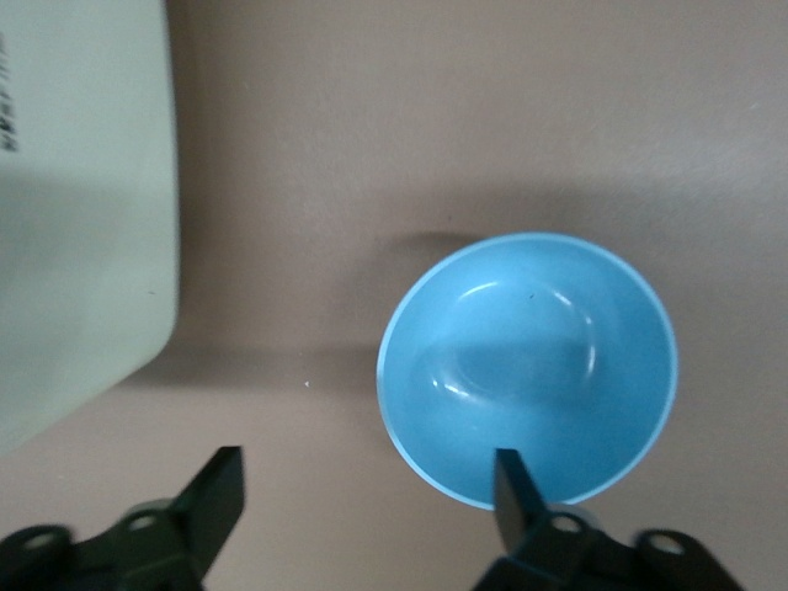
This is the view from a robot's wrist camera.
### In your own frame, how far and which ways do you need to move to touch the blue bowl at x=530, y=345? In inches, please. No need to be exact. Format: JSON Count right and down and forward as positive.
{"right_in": 3, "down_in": -1, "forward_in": 4}

